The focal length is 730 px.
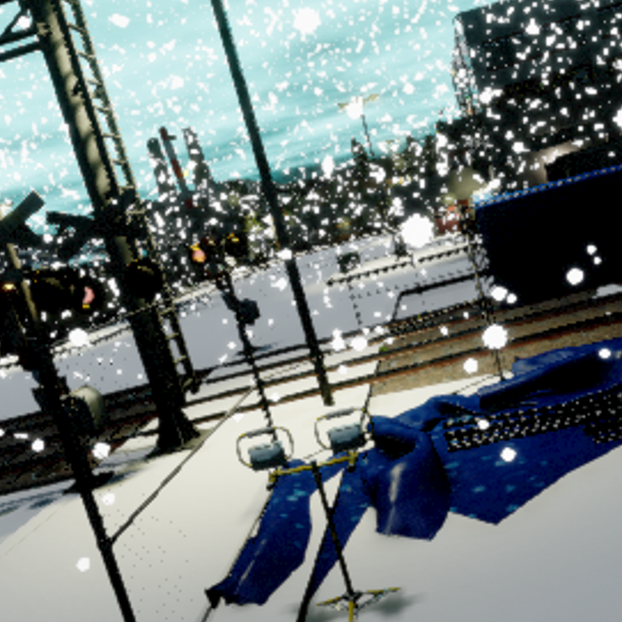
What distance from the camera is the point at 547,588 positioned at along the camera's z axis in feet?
20.0

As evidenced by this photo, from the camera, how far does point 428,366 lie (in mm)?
14804

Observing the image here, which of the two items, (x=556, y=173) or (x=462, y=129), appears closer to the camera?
(x=556, y=173)

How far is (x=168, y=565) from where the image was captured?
8647 millimetres

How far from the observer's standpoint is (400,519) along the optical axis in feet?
26.1

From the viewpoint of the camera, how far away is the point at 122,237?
45.3 ft

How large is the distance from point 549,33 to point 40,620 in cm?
5207

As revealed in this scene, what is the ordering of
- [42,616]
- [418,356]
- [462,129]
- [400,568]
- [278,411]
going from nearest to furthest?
[400,568], [42,616], [278,411], [418,356], [462,129]

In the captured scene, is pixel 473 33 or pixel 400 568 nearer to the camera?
pixel 400 568

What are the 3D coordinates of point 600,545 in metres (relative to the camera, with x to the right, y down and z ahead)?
(2.70, 2.18, 6.55)

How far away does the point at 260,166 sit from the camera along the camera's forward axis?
532 inches

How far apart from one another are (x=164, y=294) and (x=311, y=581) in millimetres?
8133

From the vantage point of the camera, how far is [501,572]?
6589 millimetres

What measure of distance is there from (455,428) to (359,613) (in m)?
4.53

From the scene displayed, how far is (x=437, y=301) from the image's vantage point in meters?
27.1

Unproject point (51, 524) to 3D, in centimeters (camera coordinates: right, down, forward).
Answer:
(-396, 332, 1161)

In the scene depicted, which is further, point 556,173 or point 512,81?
point 512,81

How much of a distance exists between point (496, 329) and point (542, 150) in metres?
50.5

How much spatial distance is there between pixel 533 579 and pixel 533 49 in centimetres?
5113

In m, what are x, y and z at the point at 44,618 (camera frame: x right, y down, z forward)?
(-2.88, 3.39, 8.20)

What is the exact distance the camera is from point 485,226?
40.7 ft

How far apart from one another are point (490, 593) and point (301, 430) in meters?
6.80

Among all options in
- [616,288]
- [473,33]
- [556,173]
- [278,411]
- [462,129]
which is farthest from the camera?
[462,129]
